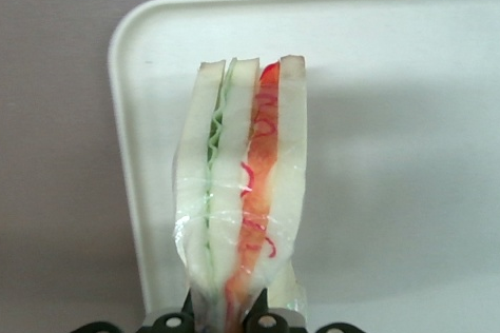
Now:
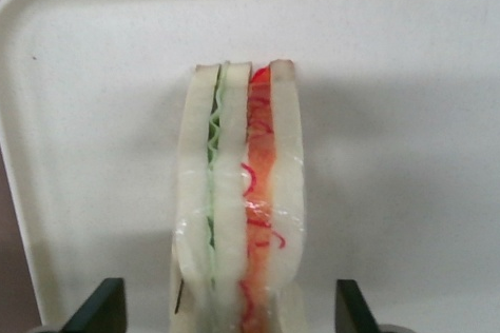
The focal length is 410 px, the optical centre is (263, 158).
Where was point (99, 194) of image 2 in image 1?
hidden
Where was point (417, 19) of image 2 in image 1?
[478, 27]
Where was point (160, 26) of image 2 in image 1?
[257, 35]
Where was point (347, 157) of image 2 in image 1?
[413, 148]
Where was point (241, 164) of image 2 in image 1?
moved
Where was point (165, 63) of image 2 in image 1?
hidden
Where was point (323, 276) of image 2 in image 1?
[388, 254]
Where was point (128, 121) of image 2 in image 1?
hidden
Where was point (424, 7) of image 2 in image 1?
[485, 17]
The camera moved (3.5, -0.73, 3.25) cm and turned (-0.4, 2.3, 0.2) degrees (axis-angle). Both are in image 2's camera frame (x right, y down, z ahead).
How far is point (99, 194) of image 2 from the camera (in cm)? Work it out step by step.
Match in image 1: hidden, so can't triangulate
Estimated depth ≈ 20.9 cm
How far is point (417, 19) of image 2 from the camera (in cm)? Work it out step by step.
Match in image 1: (478, 27)
Lens distortion: small
Without the rotation = (478, 27) rotated by (0.4, -2.3, -0.2) degrees = (457, 26)
Parallax in x = 457 − 417 = 40 px
Pixels from centre = 457 − 263 = 194 px
Depth = (focal length × move right − pixels from centre × move ahead) ÷ parallax = (410 × 3.5 − 194 × 3.25) ÷ 40 = (1435 − 630.5) ÷ 40 = 804.5 ÷ 40 = 20.1 cm
